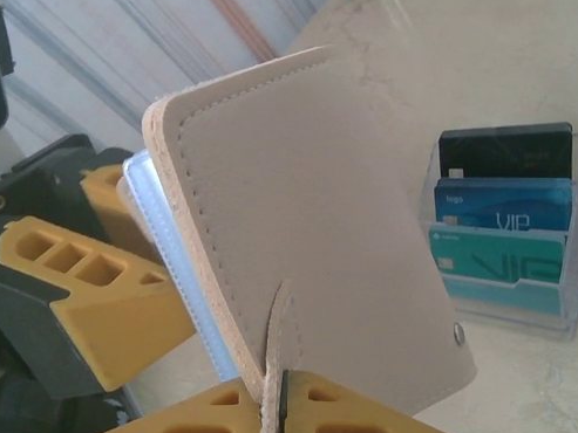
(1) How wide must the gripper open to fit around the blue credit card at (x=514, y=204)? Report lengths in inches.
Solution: 1.3 inches.
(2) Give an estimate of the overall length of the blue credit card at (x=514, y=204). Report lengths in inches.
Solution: 3.4 inches.
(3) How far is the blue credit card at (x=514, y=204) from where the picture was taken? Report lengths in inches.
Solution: 12.0 inches.
